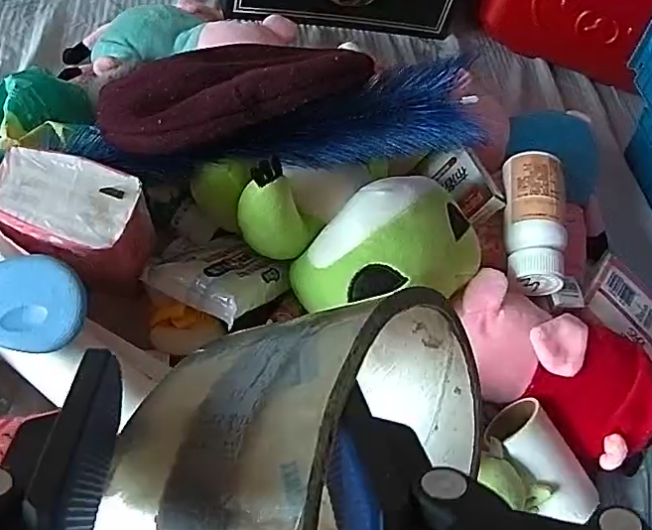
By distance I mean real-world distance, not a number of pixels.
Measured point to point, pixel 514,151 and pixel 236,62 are 26 cm apart.
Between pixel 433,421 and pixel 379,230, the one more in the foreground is pixel 433,421.
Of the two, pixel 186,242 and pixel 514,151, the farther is pixel 514,151.
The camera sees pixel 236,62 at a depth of 42 cm.
